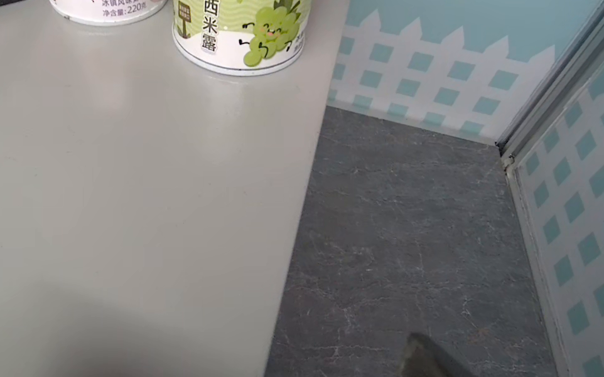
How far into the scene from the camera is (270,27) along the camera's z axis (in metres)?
0.193

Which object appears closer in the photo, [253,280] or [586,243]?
[253,280]

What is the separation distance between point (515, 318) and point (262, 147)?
0.505m

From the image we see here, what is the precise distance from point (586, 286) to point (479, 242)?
0.110m

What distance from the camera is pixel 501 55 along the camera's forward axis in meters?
0.701

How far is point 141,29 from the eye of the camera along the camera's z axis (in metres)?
0.215

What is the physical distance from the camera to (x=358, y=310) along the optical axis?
0.546 m

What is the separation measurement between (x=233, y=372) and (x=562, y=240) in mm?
652

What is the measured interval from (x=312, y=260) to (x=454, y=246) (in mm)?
192

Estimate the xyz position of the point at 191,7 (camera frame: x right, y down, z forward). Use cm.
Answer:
(-5.2, -8.1, 18.7)

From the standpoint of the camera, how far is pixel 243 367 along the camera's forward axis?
0.132 metres

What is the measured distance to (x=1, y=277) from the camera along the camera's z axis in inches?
4.88

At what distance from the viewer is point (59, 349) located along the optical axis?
4.68 inches

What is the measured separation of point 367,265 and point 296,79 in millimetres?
402

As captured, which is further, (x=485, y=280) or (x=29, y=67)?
(x=485, y=280)

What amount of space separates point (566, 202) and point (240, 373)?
659 millimetres

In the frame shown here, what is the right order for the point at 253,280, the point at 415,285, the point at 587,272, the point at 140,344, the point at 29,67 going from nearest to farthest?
1. the point at 140,344
2. the point at 253,280
3. the point at 29,67
4. the point at 415,285
5. the point at 587,272

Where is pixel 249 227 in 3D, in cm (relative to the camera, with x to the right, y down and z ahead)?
(-2.1, 1.3, 15.9)

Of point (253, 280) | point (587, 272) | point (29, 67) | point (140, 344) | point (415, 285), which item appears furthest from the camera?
point (587, 272)

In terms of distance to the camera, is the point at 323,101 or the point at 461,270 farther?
the point at 461,270

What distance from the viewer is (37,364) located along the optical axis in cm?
11.5

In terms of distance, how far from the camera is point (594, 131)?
2.144 ft

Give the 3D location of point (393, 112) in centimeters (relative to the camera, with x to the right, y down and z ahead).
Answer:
(15.2, -13.0, 79.9)
